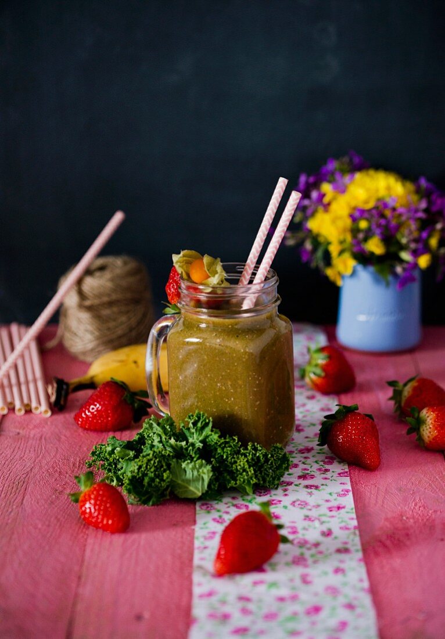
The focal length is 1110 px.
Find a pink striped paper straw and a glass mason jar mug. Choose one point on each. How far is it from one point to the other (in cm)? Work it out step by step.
Pink striped paper straw: at (274, 244), depth ~ 75.4 cm
Glass mason jar mug: at (228, 359), depth ~ 75.0 cm
Offset in the image plane ~ 8.3 cm
Depth offset = 75.4 - 75.0 = 0.4 cm
Total distance = sqrt(offset in the image plane**2 + depth offset**2) = sqrt(8.3**2 + 0.4**2) = 8.3 cm
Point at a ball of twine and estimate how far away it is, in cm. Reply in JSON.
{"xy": [107, 307], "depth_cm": 98.6}
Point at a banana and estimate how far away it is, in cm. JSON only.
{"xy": [108, 369], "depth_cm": 89.9}
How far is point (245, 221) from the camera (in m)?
1.073
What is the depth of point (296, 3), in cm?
100.4
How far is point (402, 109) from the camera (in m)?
1.030
